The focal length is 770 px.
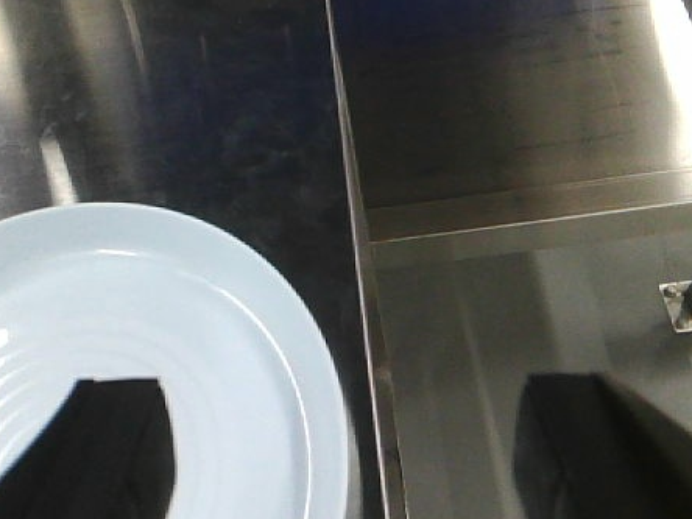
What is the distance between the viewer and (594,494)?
91 millimetres

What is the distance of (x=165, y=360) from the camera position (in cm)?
26.1

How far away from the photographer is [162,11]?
348mm

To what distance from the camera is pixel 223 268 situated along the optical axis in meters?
0.263

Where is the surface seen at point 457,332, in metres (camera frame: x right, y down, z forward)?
(0.160, 0.105, 1.130)

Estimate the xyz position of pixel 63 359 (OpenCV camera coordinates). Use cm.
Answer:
(-9.6, 3.4, 26.5)

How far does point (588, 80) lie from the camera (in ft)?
2.719

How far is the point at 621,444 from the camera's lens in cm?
9.9

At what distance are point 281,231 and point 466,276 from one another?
36.12 inches

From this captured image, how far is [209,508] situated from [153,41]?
8.05 inches

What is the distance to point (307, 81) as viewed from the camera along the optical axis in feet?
1.039

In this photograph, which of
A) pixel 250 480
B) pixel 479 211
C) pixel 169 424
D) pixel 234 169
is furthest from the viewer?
pixel 479 211

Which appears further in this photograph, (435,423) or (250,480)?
(435,423)

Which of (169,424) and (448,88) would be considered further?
(448,88)

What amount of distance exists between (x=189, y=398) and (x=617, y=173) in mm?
611

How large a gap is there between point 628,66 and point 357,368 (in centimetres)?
69.5

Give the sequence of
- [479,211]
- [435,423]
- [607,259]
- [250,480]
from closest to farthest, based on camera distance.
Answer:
[250,480], [479,211], [435,423], [607,259]

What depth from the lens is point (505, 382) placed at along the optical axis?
3.563 feet

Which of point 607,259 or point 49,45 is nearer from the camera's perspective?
point 49,45

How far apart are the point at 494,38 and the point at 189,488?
0.746 meters

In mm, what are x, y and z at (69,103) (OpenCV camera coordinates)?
(-118, -66, 327)

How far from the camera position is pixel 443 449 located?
105.0cm

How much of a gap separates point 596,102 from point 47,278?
2.207ft
